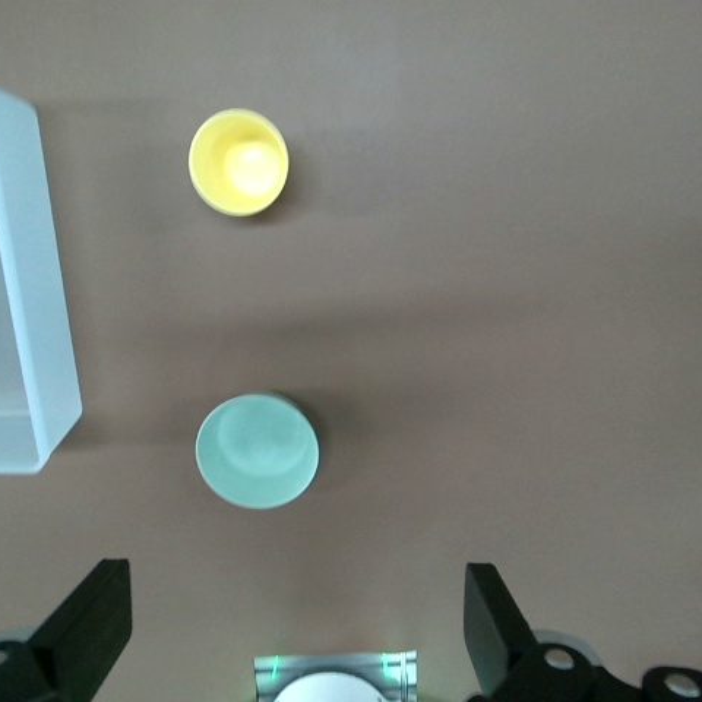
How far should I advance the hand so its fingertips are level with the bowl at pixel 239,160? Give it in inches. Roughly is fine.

Roughly 15 in.

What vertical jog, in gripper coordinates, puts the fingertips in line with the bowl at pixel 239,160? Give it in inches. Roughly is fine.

Up by 8 in.

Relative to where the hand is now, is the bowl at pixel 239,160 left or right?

Left.

